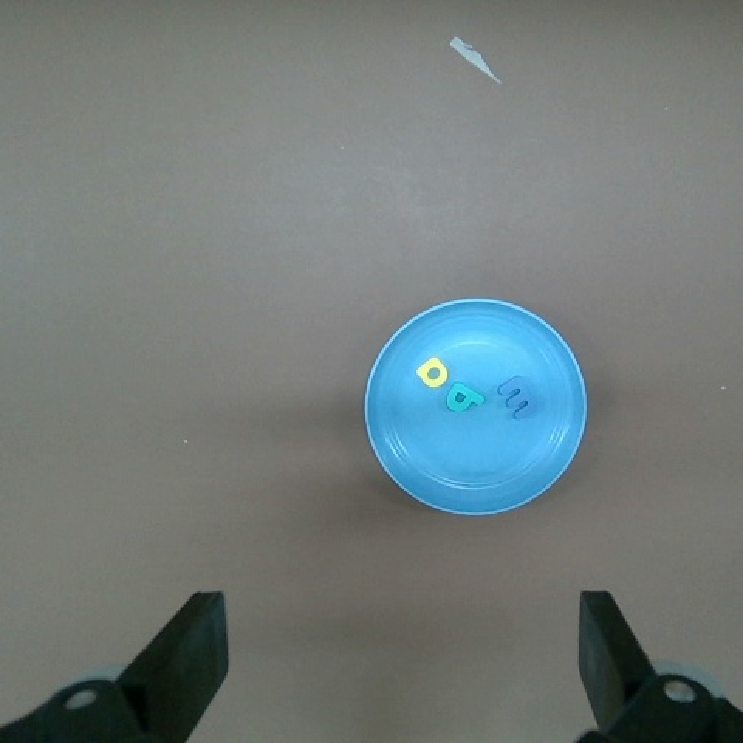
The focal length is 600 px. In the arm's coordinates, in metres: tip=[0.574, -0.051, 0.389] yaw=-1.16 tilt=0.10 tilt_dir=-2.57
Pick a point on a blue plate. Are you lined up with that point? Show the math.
Blue plate: at (474, 390)
Spot straight below the gripper: (424, 368)
Error right in the picture ≈ 0.045 m
Error up in the picture ≈ -0.022 m
Picture right, in the arm's axes = (cos(yaw), sin(yaw)) = (cos(-1.16), sin(-1.16)) = (0.399, -0.917)
Picture up, in the arm's axes = (-sin(yaw), cos(yaw)) = (0.917, 0.399)
Move = error right * picture right + error up * picture up = 0.045 * (0.399, -0.917) + (-0.022) * (0.917, 0.399) = (-0.002, -0.050) m
New position = tip + move = (0.574, -0.051) + (-0.002, -0.050) = (0.572, -0.101) m
Length of the move = sqrt((-0.002)^2 + (-0.050)^2) = 0.050 m
Lined up (within 0.02 m)? 0.050 >= 0.02, so no
